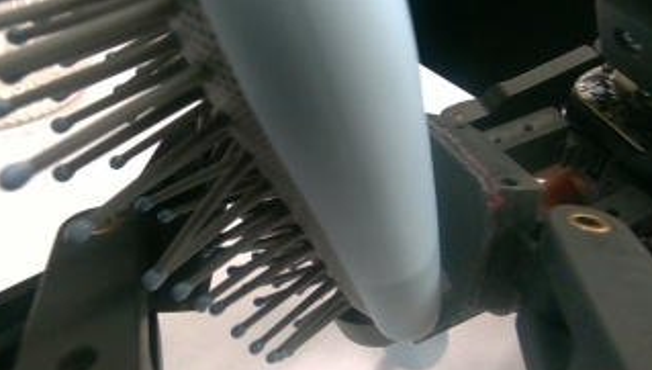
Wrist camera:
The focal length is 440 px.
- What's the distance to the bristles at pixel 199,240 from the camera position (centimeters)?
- Close to 7.5 cm.
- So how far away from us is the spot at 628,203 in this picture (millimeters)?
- Looks like 119 mm.
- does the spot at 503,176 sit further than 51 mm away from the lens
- Yes
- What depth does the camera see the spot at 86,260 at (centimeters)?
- Roughly 6.6 cm.
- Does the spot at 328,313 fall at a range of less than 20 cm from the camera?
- Yes
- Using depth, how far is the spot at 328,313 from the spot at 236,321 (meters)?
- 0.115 m
